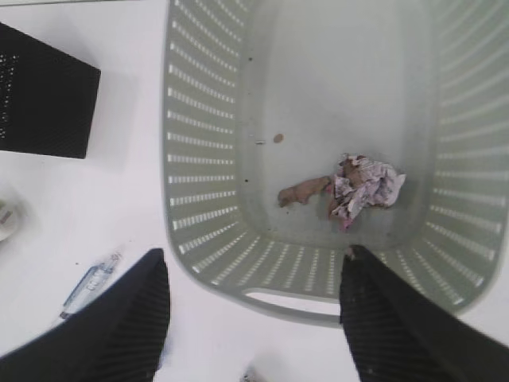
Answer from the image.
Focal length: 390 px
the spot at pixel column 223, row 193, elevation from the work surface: 2.5 centimetres
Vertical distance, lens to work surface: 26.7 centimetres
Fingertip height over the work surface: 14.9 centimetres
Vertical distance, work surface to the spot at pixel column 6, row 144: 7.2 centimetres
